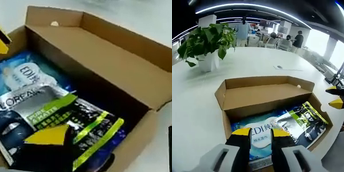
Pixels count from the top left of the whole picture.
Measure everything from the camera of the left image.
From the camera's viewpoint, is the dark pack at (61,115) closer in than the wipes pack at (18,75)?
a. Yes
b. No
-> a
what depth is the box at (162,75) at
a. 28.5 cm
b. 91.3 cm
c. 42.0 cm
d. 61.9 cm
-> a
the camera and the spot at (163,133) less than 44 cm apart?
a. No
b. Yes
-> b
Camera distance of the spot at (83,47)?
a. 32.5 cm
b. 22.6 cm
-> a
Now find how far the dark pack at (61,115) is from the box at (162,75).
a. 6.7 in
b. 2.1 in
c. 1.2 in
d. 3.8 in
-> a
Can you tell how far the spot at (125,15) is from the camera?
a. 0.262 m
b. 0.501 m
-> b
